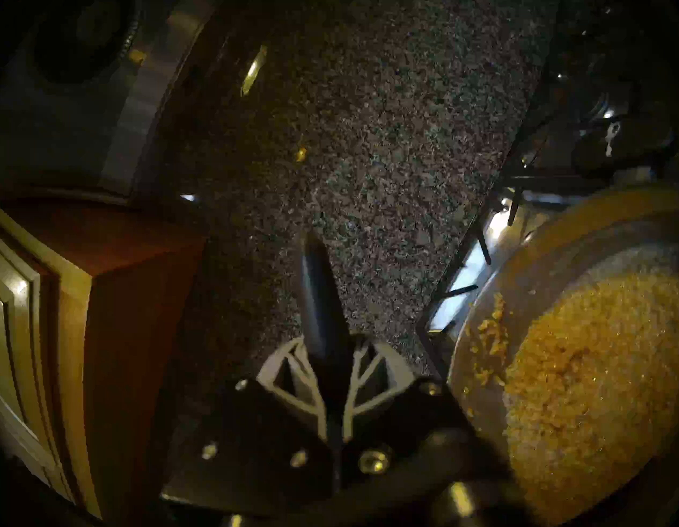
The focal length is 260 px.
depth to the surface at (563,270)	18.1 centimeters
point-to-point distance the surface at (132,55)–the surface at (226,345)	56.8 centimeters
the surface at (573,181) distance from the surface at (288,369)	37.4 centimeters
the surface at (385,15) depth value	41.6 centimeters
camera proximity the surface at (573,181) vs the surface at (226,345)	the surface at (573,181)
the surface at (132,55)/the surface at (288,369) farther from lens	the surface at (132,55)
